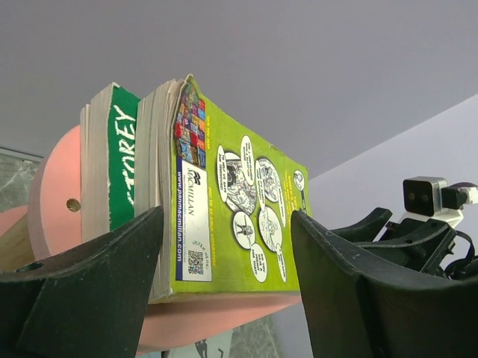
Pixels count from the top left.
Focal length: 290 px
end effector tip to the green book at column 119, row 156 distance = 8 cm.
